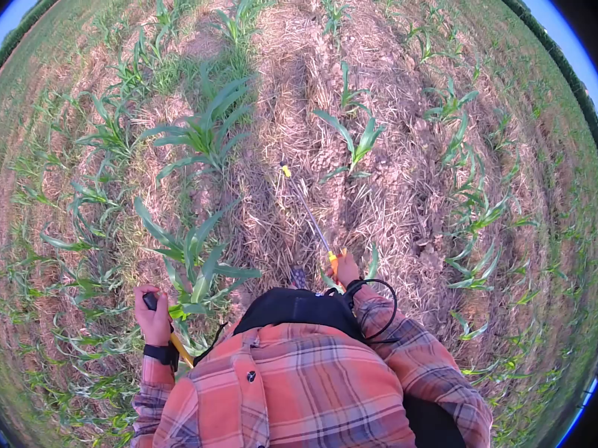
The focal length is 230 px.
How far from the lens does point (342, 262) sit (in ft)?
1.930

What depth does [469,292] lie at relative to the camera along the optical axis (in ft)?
3.906

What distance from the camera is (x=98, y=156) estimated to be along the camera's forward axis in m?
1.084

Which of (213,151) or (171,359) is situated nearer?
(171,359)

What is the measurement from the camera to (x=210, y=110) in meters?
0.880

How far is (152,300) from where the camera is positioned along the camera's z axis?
326 millimetres

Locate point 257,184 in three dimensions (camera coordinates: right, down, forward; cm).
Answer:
(-23.3, -22.5, 127.2)

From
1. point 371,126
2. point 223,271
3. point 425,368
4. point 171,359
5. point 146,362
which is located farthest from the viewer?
point 371,126

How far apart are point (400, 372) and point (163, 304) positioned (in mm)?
387

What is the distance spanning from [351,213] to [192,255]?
0.873 metres

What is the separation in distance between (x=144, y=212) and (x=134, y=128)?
39.13 inches

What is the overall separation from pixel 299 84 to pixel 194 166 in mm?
893

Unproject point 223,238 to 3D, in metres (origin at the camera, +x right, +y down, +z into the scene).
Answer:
(-0.413, 0.080, 1.212)

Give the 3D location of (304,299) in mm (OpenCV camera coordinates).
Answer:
(10, 125, 369)

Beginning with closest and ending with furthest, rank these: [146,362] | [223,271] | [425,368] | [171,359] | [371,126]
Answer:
1. [425,368]
2. [146,362]
3. [171,359]
4. [223,271]
5. [371,126]

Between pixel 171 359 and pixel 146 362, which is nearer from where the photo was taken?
pixel 146 362

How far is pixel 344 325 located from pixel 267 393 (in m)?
0.216

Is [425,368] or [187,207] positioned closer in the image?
[425,368]

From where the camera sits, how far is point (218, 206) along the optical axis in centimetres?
126.9

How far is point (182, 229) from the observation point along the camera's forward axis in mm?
1149

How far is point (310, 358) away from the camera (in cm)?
21.9

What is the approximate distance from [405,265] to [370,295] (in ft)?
3.068

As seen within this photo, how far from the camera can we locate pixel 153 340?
11.90 inches
